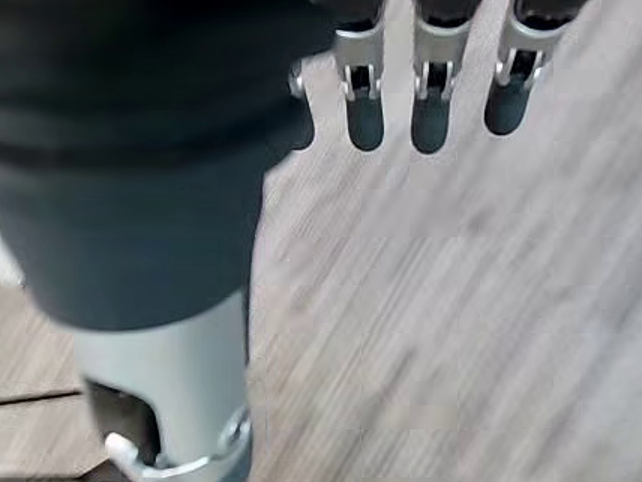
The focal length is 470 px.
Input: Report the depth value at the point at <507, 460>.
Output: The camera is 64.8 centimetres from the point at <507, 460>.
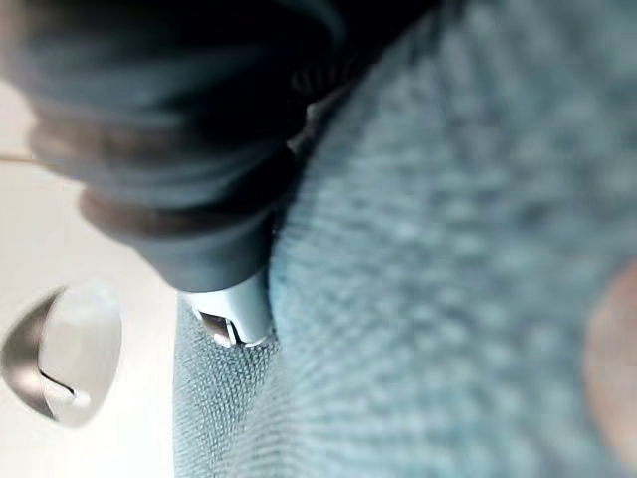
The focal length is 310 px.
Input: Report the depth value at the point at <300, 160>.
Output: The camera is 6.8 centimetres from the point at <300, 160>.
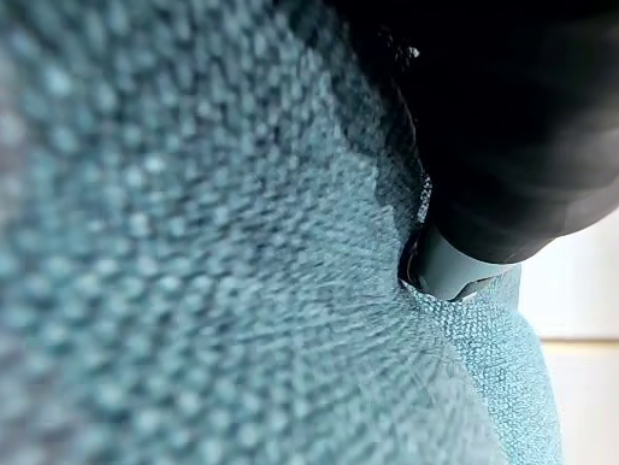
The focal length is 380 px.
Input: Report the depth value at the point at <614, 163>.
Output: The camera is 6.1 centimetres from the point at <614, 163>.
